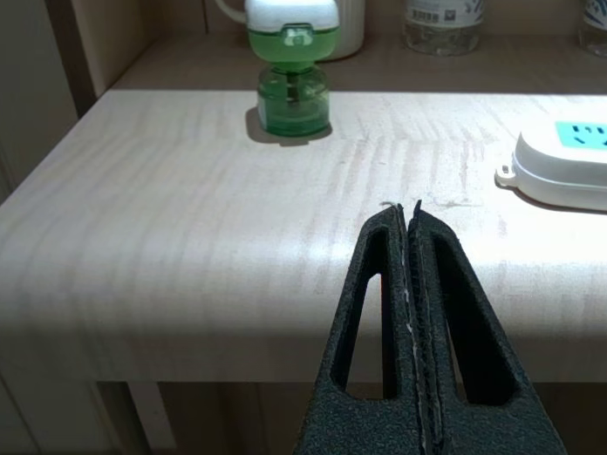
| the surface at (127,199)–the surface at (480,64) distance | 31.1 centimetres |
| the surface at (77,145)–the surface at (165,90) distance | 9.5 centimetres |
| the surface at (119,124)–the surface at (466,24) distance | 28.7 centimetres |
